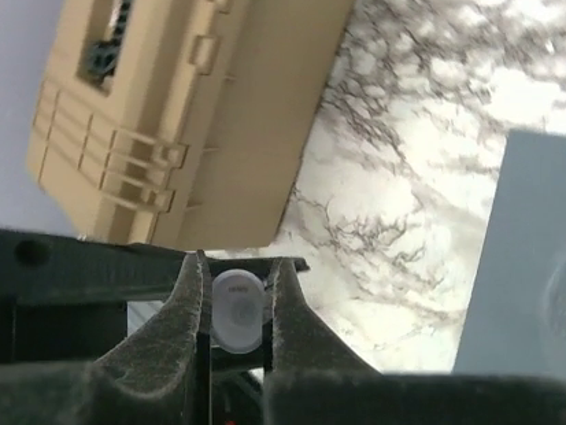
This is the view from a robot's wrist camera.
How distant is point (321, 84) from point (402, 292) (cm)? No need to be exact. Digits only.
22

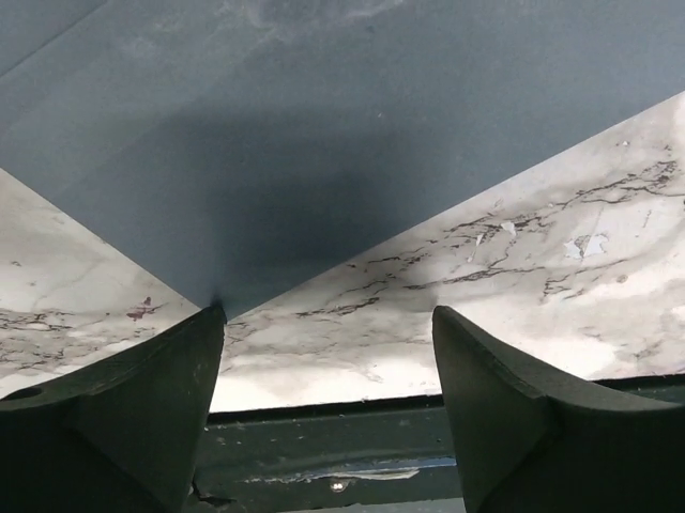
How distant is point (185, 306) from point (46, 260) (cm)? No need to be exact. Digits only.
4

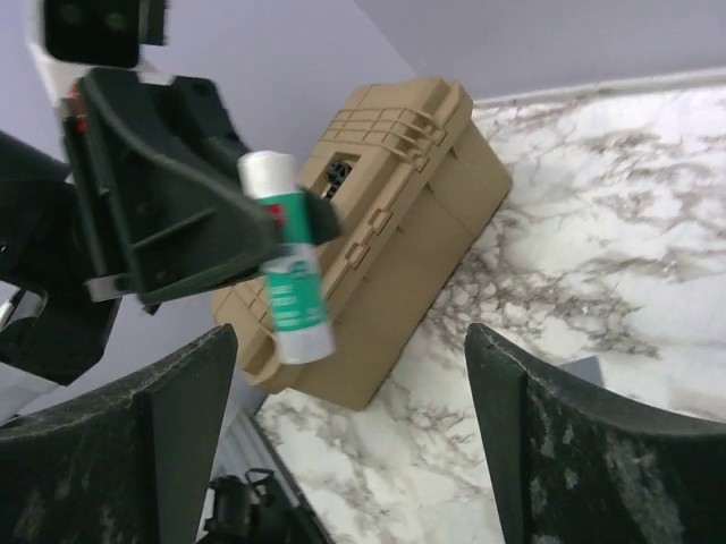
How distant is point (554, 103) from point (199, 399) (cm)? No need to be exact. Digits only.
73

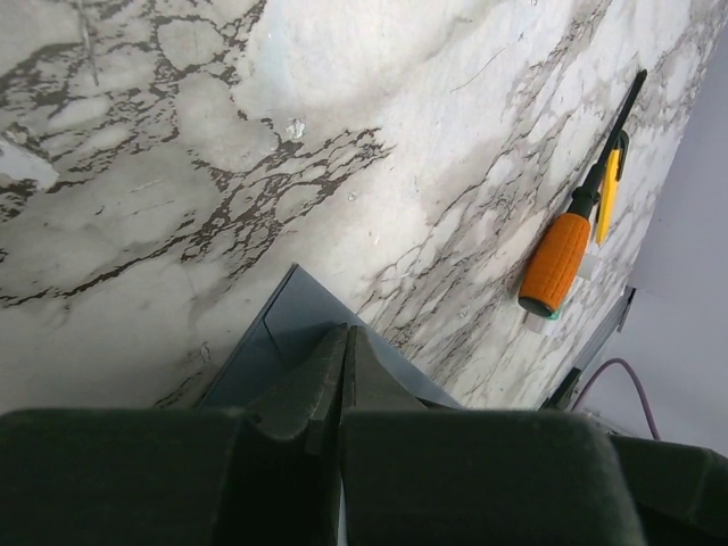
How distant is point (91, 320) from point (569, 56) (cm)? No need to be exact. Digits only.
22

